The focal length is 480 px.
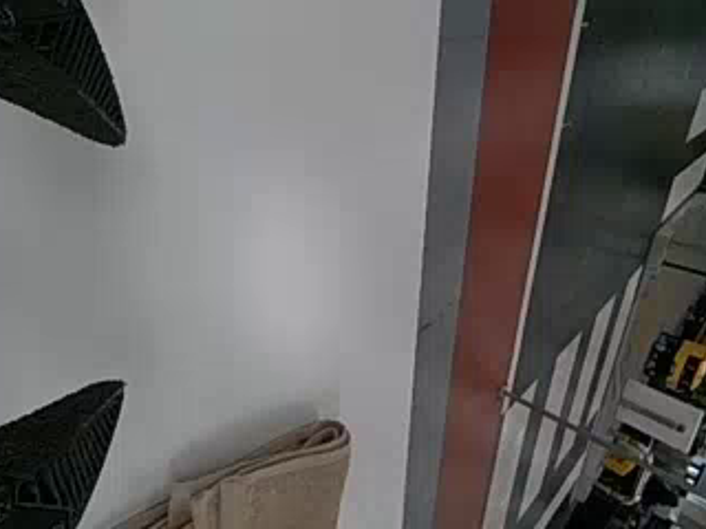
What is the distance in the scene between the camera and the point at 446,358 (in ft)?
8.616

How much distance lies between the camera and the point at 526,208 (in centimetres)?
278.4

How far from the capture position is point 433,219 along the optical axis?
206.9cm

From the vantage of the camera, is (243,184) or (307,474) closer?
(243,184)

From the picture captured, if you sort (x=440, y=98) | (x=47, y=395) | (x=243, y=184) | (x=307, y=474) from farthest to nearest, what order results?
(x=440, y=98) > (x=307, y=474) > (x=243, y=184) > (x=47, y=395)

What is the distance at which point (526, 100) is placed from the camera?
2.374m

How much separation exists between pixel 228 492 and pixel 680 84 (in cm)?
558.3

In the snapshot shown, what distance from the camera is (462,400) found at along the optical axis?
9.814 feet

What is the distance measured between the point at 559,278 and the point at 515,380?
0.827m

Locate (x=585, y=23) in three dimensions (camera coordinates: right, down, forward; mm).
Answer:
(1223, -1279, 2609)

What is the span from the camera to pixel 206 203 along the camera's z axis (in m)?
0.286

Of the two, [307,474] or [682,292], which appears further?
[682,292]

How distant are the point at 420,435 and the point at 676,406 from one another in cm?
554.3

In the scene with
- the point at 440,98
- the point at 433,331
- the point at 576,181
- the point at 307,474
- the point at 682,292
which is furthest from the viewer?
the point at 682,292

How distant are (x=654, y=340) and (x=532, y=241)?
6658 millimetres

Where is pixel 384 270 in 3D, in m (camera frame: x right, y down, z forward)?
(0.029, 0.005, 0.449)

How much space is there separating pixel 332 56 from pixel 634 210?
5290 mm

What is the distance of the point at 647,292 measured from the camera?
6.544 metres

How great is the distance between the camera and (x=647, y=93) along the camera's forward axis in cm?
390.0

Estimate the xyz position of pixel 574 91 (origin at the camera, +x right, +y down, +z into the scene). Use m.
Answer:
(1.245, -0.980, 2.791)

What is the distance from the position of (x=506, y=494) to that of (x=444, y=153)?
12.855ft

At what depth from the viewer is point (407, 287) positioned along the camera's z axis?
48.6 cm

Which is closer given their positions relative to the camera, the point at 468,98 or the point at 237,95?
the point at 237,95
